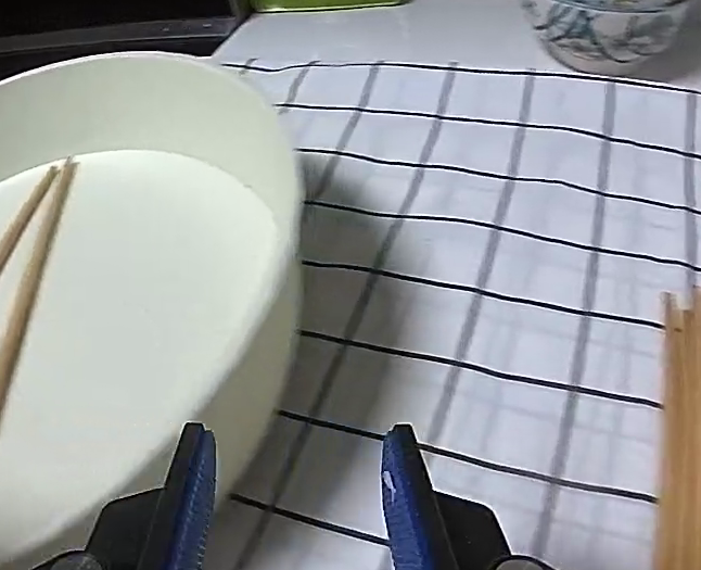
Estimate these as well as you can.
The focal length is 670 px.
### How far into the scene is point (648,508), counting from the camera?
Roughly 0.207 m from the viewpoint.

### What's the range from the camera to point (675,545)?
It's about 0.194 m away.

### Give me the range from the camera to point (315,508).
Point (315,508) sits about 0.225 m away.

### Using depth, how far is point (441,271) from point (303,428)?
Around 0.094 m, point to point.

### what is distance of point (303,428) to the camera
The camera is 0.249 m from point (303,428).

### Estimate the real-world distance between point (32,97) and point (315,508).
0.268 m or so.

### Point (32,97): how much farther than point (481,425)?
About 0.091 m further away.

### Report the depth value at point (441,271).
Point (441,271) sits about 0.293 m away.

